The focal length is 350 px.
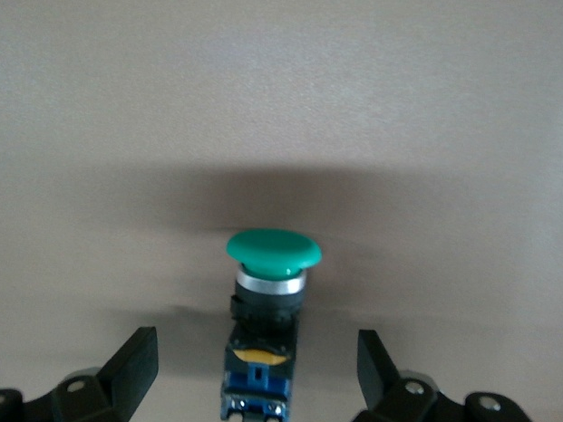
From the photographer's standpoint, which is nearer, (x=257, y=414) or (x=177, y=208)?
(x=257, y=414)

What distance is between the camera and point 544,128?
0.474ft

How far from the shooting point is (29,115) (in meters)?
0.157

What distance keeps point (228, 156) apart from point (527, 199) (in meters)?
0.132

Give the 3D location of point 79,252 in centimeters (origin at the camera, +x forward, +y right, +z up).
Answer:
(16.8, -9.7, -2.0)

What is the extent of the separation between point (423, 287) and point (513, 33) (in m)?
0.112

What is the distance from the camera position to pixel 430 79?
144 mm

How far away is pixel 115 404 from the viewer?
114 millimetres

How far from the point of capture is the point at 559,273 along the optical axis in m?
0.155

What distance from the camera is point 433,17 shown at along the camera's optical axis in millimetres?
140

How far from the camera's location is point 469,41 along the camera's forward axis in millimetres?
140

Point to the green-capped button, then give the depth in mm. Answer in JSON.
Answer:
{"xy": [266, 311], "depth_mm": 135}

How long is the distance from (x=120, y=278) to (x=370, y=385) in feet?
0.401

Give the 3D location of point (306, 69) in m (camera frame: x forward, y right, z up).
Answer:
(0.146, 0.011, 0.059)

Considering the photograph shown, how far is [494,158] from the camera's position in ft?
0.486

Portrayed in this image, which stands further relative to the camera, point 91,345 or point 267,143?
point 91,345

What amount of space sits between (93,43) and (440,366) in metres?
0.216
